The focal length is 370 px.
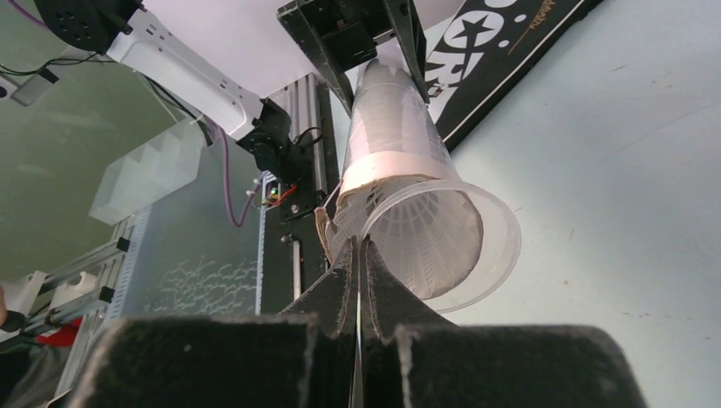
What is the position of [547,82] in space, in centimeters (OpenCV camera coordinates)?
(27.0, -18.0, 53.6)

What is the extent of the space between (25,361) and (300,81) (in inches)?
36.35

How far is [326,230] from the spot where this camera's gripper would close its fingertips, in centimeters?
2.1

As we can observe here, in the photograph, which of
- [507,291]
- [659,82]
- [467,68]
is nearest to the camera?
[507,291]

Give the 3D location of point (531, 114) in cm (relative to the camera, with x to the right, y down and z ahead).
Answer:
(23.9, -12.8, 51.8)

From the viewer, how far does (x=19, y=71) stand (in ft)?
2.358

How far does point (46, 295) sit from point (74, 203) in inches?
49.62

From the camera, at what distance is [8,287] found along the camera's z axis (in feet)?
2.841

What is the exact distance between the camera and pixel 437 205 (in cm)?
17.7

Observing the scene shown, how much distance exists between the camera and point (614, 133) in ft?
1.471

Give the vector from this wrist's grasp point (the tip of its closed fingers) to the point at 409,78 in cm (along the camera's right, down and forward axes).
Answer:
(4.0, -12.4, 16.2)

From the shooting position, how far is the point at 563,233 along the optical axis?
413mm

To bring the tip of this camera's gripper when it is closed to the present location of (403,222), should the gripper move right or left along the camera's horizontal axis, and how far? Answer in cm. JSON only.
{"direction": "right", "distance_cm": 2.1}

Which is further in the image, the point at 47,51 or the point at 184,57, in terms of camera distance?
the point at 47,51

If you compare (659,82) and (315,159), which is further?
(315,159)

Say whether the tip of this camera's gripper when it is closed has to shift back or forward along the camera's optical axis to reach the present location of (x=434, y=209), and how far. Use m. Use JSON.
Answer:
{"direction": "forward", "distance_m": 0.029}

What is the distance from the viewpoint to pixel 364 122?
0.219m

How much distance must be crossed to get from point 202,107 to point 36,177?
180.8cm

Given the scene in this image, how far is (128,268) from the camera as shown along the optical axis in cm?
77.1

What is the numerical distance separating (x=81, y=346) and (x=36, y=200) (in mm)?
1498

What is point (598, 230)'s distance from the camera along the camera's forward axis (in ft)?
1.305

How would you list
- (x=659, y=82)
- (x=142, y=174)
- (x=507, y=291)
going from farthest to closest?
(x=142, y=174)
(x=659, y=82)
(x=507, y=291)

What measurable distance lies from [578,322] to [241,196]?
0.597 m

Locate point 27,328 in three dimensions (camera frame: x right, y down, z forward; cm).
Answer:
(-72.7, 26.9, 78.5)

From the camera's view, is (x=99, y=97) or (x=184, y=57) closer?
(x=184, y=57)

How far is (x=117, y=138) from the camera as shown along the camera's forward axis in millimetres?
1840

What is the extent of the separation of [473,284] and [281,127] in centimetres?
48.6
